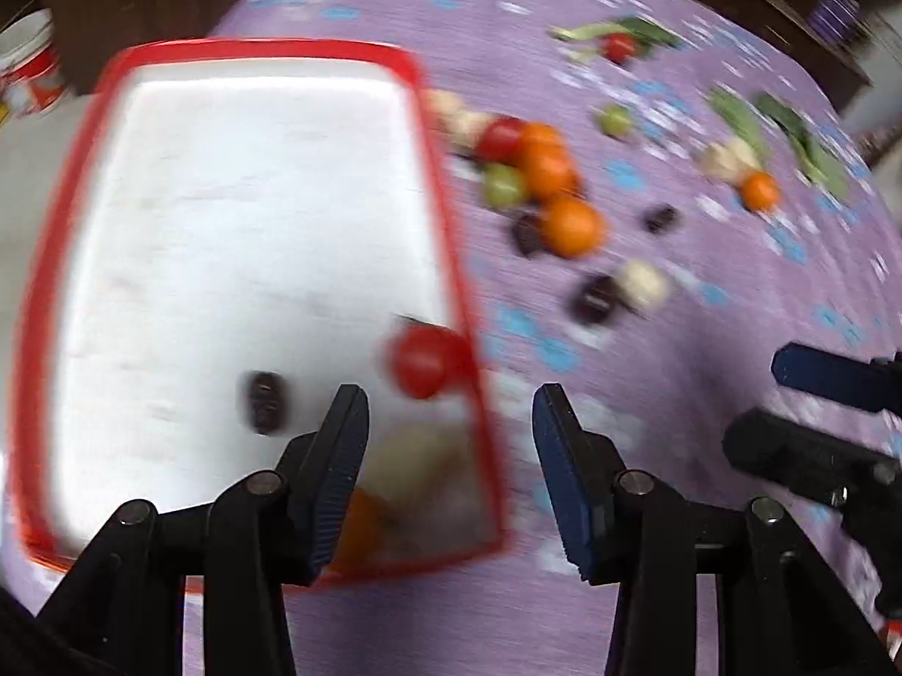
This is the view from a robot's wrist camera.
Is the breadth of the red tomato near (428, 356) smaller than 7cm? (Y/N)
Y.
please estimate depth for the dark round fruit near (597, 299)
It's 22.7cm away.
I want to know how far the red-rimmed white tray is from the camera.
It's 22.4cm away.
